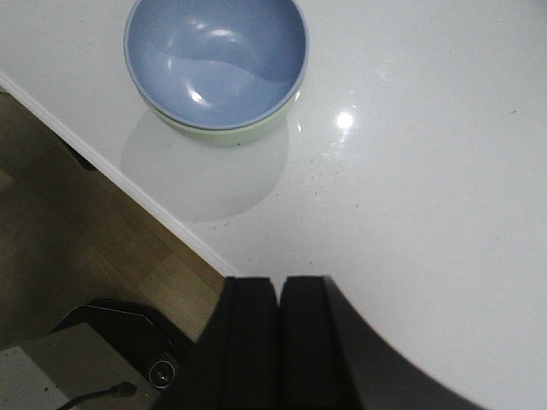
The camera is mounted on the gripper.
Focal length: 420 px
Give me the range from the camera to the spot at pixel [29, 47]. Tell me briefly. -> Roughly 39.8 centimetres.
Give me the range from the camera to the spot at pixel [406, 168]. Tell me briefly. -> Roughly 35.1 centimetres.
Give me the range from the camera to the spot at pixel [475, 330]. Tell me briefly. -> Roughly 30.4 centimetres.
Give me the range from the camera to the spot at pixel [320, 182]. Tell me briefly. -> Roughly 34.6 centimetres.
